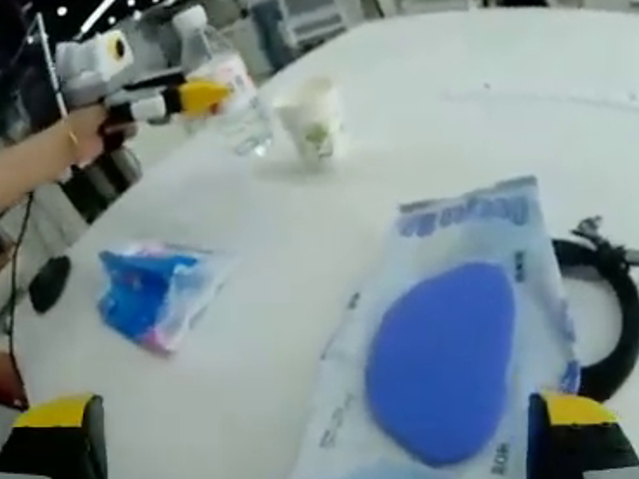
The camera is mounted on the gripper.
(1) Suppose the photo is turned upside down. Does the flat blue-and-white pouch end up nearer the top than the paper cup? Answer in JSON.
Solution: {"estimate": "yes"}
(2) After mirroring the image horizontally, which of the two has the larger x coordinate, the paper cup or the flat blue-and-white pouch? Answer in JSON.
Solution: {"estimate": "the paper cup"}
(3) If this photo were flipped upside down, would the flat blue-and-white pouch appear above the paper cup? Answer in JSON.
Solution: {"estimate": "yes"}
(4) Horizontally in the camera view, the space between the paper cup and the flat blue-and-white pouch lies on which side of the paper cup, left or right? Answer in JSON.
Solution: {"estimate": "right"}
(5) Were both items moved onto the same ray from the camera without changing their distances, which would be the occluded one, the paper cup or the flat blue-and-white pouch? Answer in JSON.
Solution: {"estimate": "the paper cup"}
